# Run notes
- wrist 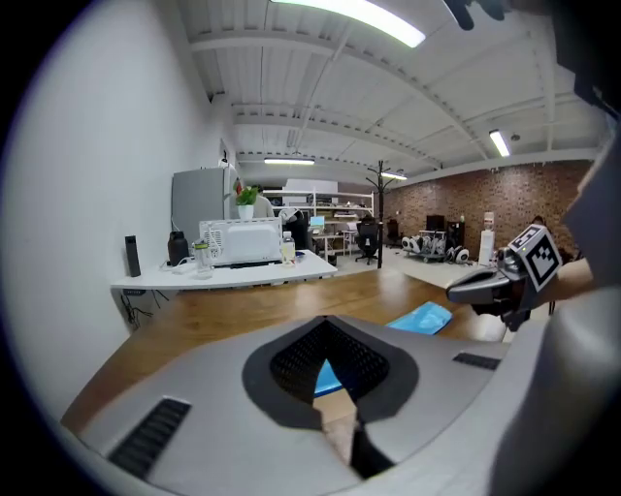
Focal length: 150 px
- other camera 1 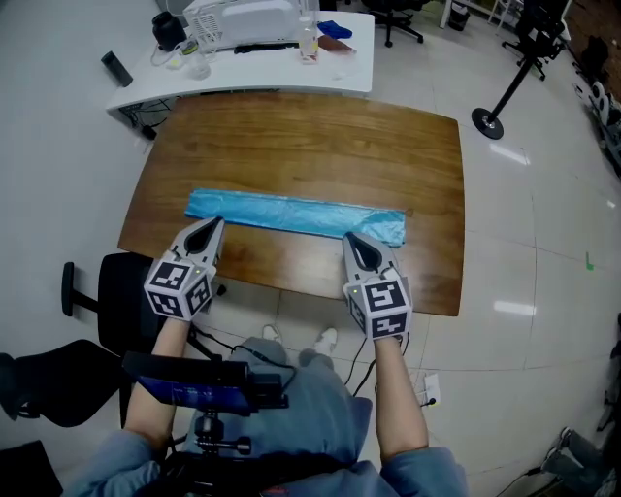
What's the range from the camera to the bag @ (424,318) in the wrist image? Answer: The camera is 305 mm from the bag @ (424,318) in the wrist image.
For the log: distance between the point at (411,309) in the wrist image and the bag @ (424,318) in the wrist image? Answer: Just about 65 mm.
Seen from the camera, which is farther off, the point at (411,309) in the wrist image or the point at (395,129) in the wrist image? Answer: The point at (395,129) in the wrist image, by depth.
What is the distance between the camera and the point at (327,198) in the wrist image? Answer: The camera is 4092 mm from the point at (327,198) in the wrist image.
